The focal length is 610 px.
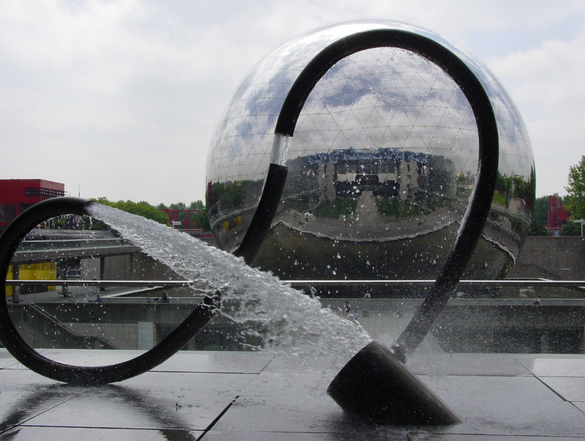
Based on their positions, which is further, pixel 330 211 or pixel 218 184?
pixel 218 184

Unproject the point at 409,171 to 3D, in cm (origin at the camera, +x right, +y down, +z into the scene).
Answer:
(168, -70, 883)

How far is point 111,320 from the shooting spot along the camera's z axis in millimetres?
5834

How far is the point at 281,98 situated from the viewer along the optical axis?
31.5 feet

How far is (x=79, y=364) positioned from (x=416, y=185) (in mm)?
5478

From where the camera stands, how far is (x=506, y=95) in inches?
412

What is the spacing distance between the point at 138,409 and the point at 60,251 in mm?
9380

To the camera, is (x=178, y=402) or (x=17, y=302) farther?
(x=17, y=302)

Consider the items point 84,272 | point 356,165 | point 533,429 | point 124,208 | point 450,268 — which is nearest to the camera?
point 533,429

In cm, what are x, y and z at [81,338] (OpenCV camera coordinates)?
(-194, 109, 565)

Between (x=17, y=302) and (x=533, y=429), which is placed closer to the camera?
(x=533, y=429)

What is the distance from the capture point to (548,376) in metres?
4.59

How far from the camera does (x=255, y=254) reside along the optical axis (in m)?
4.44

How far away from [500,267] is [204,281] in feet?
24.8

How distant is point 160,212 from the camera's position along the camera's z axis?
215ft

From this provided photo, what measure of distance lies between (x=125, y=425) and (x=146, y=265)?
66.0 ft

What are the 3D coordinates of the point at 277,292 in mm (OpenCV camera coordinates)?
(-97, 465, 3998)

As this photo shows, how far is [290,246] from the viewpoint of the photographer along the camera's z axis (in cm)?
924

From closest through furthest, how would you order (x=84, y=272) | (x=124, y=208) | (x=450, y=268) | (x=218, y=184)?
(x=450, y=268), (x=218, y=184), (x=84, y=272), (x=124, y=208)

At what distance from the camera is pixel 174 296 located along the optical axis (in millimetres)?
6845

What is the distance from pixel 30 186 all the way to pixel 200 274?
1987 inches

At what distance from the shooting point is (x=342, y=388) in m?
3.52

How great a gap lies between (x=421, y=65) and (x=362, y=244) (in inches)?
111
